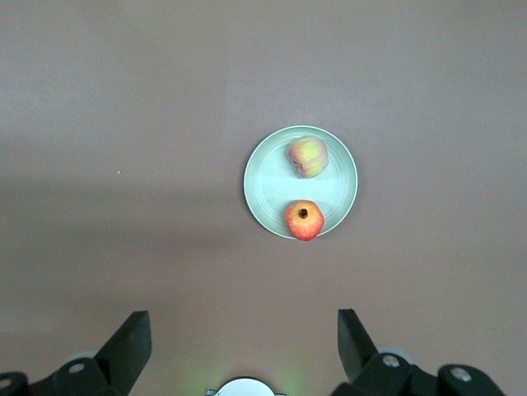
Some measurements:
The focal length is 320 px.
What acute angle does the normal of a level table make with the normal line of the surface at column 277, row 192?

roughly 2 deg

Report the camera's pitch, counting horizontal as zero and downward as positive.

roughly 81 deg

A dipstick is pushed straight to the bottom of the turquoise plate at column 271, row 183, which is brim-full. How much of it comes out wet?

roughly 14 mm

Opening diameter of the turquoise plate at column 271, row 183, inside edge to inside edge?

roughly 212 mm

